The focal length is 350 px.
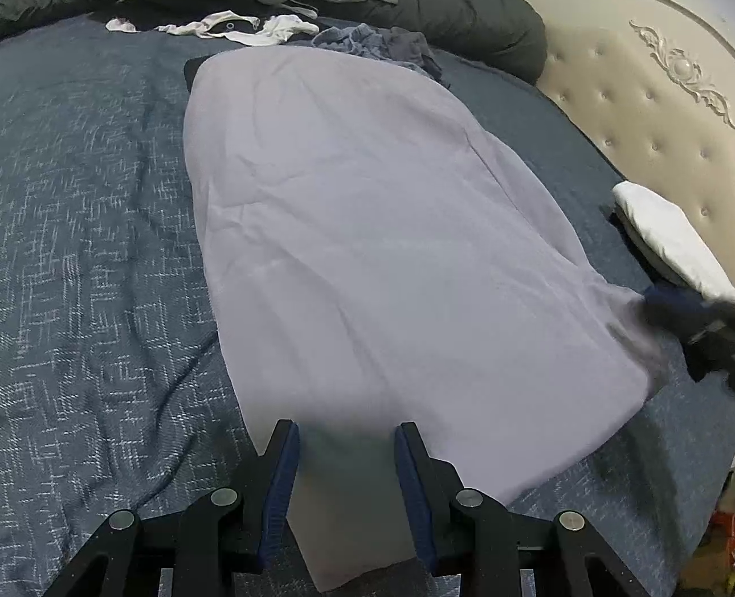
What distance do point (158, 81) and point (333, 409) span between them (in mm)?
351

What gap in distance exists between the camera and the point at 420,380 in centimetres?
14.9

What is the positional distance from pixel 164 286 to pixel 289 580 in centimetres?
15.3

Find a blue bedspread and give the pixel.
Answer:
(37, 267)

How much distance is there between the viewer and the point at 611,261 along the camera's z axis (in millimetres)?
399

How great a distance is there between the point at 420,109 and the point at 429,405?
0.659 feet

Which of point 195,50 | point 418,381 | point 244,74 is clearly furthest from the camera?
point 195,50

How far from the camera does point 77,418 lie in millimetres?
106

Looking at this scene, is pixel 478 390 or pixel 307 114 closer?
pixel 478 390

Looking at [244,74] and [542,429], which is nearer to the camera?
[542,429]

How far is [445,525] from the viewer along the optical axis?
0.066 metres

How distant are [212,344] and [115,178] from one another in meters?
0.139

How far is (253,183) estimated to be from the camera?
0.552ft

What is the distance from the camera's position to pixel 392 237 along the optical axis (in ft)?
0.588

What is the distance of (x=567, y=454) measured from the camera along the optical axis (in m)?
0.153

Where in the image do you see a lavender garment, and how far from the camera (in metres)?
(373, 245), 0.172 metres

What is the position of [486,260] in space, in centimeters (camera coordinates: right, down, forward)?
(7.0, -2.3, 19.6)

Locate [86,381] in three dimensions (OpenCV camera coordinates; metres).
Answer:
(-0.126, 0.034, 0.116)

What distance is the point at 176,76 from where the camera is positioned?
269 mm
